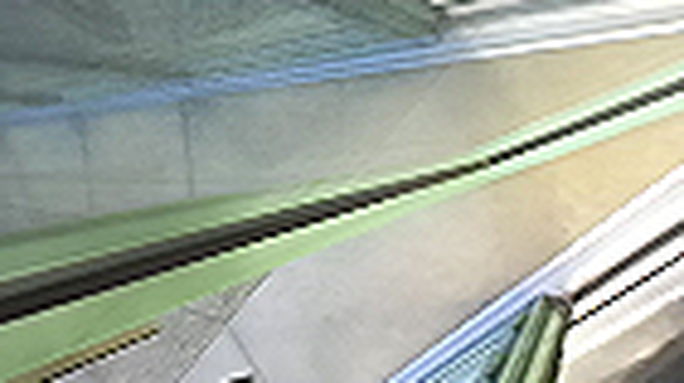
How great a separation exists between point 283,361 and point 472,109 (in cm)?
109.9

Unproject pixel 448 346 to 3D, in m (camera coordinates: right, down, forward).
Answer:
(0.255, 0.373, 1.051)

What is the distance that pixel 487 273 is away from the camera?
1.12 metres

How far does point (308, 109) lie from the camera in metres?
1.10

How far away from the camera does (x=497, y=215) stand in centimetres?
108.7

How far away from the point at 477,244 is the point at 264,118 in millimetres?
642

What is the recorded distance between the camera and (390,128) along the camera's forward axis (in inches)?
39.33

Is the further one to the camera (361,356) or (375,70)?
(361,356)

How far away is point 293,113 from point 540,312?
0.73 m

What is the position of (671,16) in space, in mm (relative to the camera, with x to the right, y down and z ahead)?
(574, -305, 768)

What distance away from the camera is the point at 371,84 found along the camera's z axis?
1047 millimetres

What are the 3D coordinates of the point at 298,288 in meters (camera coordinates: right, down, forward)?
(-0.147, 0.327, 1.473)

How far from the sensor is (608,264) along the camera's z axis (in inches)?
38.32

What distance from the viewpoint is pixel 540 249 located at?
1041 millimetres

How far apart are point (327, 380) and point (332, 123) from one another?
882 millimetres

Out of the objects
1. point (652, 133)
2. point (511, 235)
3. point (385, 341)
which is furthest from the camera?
point (385, 341)

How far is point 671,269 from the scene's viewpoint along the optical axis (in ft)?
2.94

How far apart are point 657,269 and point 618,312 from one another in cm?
12.2

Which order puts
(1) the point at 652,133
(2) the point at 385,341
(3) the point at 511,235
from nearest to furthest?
(1) the point at 652,133 → (3) the point at 511,235 → (2) the point at 385,341

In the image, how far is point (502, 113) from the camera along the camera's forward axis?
3.047 ft

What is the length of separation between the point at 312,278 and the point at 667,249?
3.098 feet

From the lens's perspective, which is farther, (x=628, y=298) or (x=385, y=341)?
(x=385, y=341)

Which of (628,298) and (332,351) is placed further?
(332,351)
